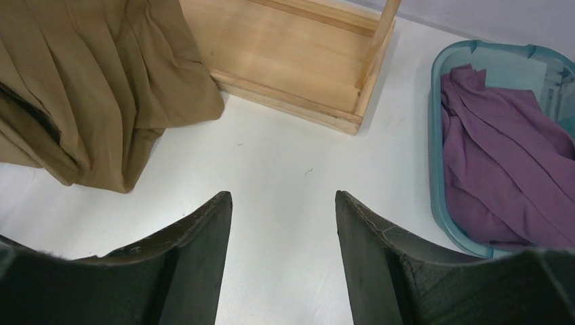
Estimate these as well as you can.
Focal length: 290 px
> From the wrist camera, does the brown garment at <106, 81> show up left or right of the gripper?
left
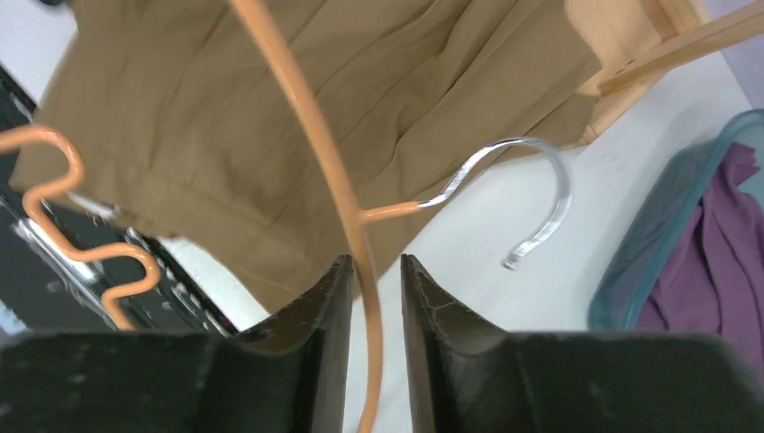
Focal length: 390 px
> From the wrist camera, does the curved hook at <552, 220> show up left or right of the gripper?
right
